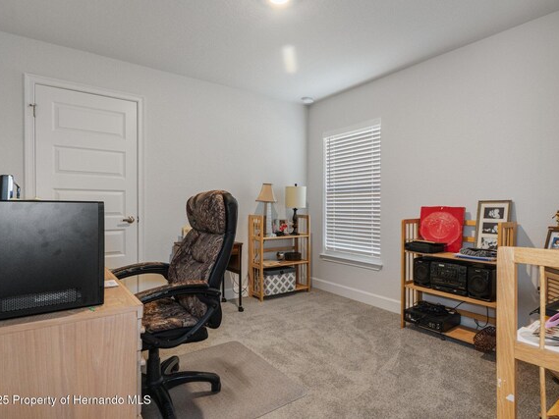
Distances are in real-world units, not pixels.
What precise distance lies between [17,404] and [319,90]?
3744 mm

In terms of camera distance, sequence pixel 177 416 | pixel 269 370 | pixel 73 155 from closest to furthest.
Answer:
pixel 177 416 → pixel 269 370 → pixel 73 155

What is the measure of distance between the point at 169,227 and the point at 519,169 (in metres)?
3.23

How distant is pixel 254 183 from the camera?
4028 mm

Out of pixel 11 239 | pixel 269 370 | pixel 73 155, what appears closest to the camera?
pixel 11 239

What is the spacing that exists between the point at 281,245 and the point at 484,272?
2.44 metres

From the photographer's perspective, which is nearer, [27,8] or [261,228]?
[27,8]

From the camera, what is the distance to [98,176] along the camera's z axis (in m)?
3.08

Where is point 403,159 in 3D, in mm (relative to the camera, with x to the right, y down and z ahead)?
(1278, -517, 3283)

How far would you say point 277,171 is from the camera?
4.20 m

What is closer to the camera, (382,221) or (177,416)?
(177,416)

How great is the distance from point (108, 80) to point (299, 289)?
10.2 ft

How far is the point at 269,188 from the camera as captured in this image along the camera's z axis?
3828mm

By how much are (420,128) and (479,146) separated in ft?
1.95

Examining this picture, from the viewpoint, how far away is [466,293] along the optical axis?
2.46 meters

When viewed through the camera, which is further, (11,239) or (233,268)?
(233,268)

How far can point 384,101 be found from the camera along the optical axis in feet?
11.3

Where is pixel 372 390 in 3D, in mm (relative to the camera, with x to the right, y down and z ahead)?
(564, 1090, 1925)

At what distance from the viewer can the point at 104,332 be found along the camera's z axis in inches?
44.5

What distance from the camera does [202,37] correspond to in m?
2.68

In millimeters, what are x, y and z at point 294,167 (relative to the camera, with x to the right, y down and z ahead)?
(203, -574, 4356)

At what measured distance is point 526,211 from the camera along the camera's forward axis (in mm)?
2417

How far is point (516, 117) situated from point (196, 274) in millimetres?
2632
